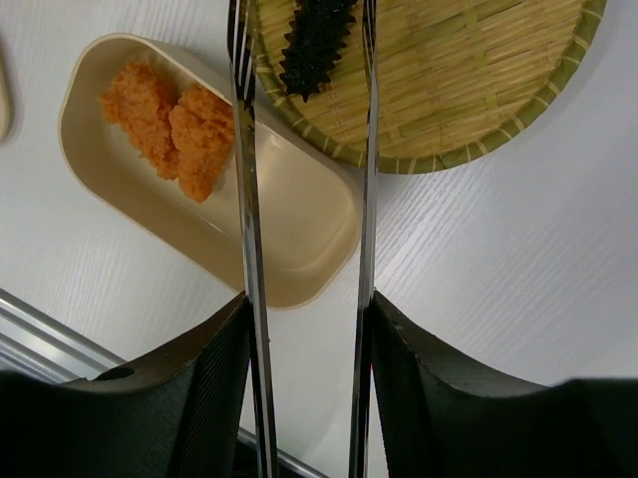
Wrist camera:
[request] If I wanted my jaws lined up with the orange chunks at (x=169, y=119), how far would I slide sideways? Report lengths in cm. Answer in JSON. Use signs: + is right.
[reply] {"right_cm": -8.1}
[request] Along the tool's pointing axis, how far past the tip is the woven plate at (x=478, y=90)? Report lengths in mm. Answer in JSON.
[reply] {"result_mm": 117}
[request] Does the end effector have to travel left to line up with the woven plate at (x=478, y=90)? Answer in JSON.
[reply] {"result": false}
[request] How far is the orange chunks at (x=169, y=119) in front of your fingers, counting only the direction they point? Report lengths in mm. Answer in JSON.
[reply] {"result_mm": 115}
